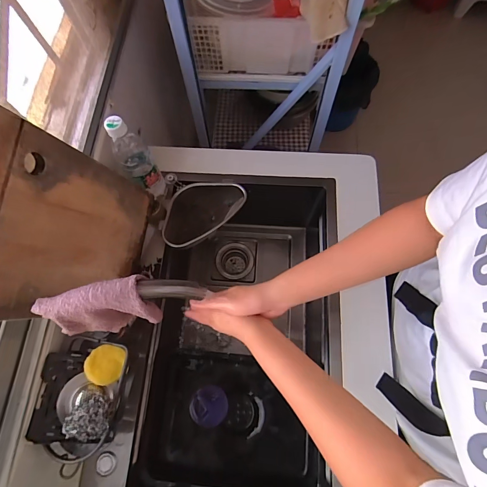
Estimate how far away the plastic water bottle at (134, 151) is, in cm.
64.9
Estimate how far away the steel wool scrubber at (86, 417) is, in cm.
46.3
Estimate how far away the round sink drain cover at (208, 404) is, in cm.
71.7
